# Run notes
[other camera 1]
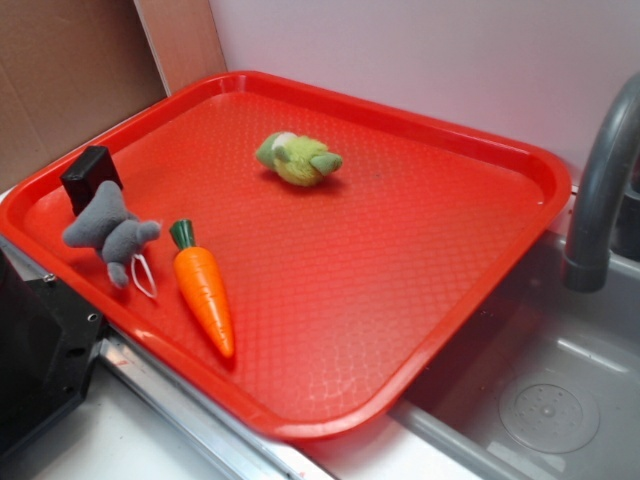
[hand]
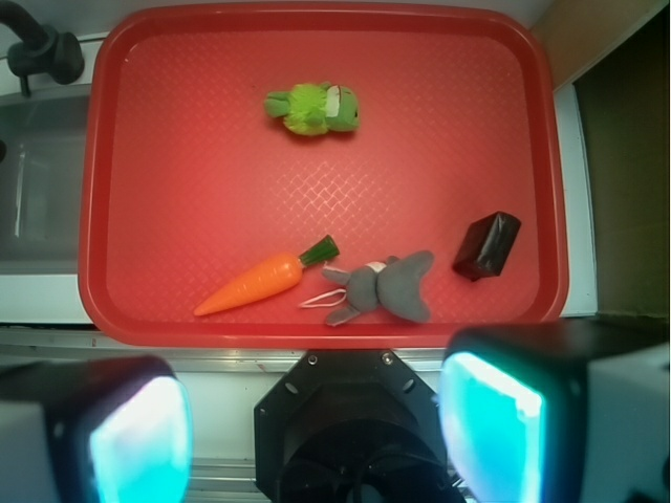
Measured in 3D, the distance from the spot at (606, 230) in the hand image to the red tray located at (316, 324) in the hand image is 27 centimetres.
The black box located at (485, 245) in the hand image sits 25 centimetres from the camera.
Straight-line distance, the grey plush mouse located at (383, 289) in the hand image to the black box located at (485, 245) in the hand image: 8 centimetres.
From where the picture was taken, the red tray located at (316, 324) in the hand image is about 29 centimetres away.
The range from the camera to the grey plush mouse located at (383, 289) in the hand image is 25 centimetres.
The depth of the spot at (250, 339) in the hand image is 27 centimetres.
